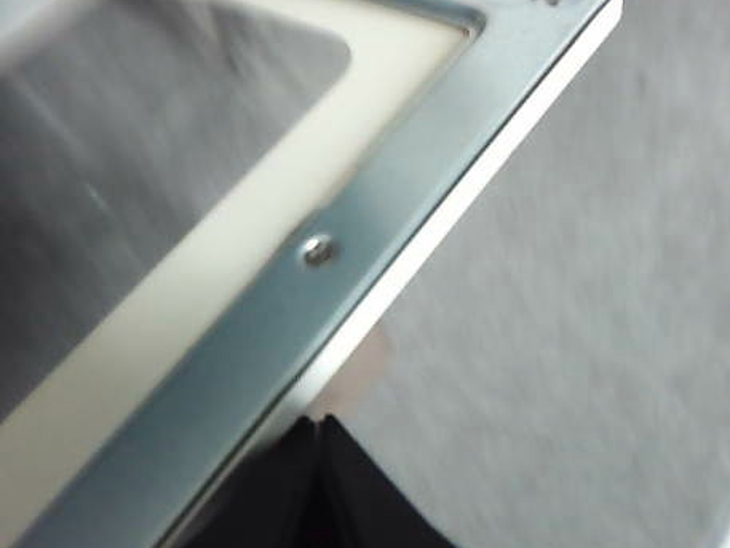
Q: What's the range from the camera to pixel (380, 69)? Give it in centimeters.
A: 16.9
Q: Please compute the straight-line distance between pixel (518, 286) and pixel (500, 56). Give it in centimeters.
A: 15.5
Q: What's the as-the-crow-flies distance from pixel (286, 152) to pixel (408, 449)? Give it in centimeters.
A: 13.6
Q: I'm trying to figure out if pixel (142, 363) or pixel (518, 286) is closer to the camera. Which?
A: pixel (142, 363)
Q: Along the viewing direction, how far away is pixel (120, 182)? Give it in centimeters.
A: 24.9
Q: Length of the straight line joining pixel (380, 69) and pixel (120, 182)? Give it in centimeters.
A: 12.1
